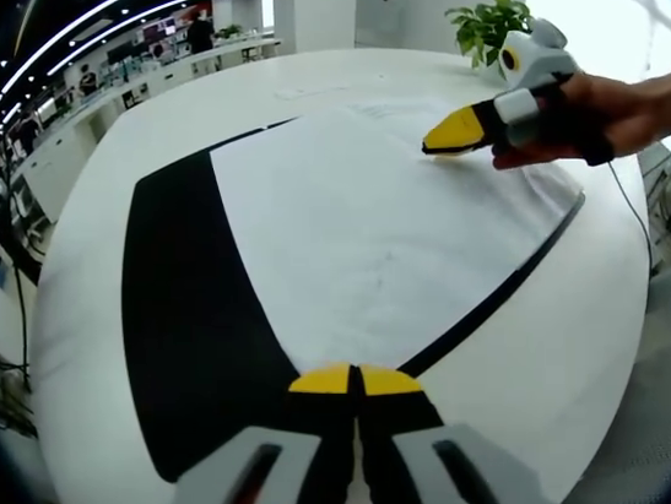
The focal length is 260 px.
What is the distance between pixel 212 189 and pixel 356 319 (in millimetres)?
183

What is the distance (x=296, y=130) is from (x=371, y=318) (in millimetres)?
240

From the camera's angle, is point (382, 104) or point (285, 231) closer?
point (285, 231)

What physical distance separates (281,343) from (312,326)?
0.064ft

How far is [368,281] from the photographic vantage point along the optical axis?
153 millimetres

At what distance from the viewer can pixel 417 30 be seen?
1972 mm

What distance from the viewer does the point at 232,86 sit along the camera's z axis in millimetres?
494

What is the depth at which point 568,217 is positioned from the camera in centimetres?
19.2

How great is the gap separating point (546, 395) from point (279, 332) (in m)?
0.17

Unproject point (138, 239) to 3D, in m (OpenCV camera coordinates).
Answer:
(-0.184, -0.010, 0.188)

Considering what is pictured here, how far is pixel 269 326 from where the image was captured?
0.14m

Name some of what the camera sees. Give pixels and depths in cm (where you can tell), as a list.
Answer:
- plant (487,20)
- black cover (179,308): 14.7 cm

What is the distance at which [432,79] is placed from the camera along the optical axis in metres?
0.50

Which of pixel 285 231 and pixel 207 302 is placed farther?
pixel 285 231

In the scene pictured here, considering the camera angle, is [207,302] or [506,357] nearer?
[506,357]

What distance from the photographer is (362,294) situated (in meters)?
0.15

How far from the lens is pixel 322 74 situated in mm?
501

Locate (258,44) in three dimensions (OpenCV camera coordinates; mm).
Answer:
(-715, -1794, 1646)
